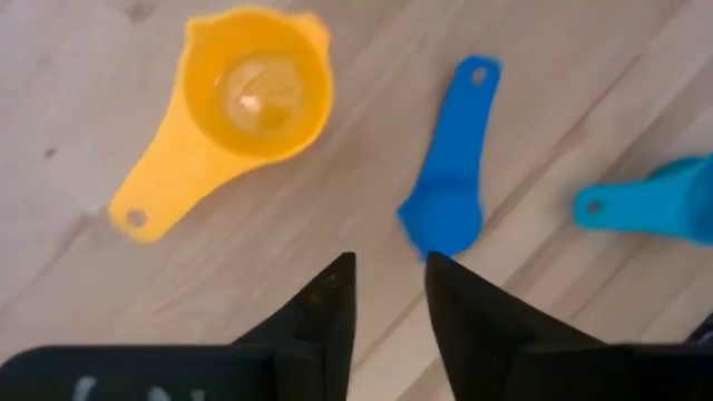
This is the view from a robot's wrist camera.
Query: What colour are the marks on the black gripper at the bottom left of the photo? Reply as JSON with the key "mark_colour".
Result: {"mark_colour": "white"}
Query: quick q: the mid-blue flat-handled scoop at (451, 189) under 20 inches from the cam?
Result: yes
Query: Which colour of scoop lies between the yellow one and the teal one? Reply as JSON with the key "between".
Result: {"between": "blue"}
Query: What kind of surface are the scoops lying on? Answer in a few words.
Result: A light wood-grain surface
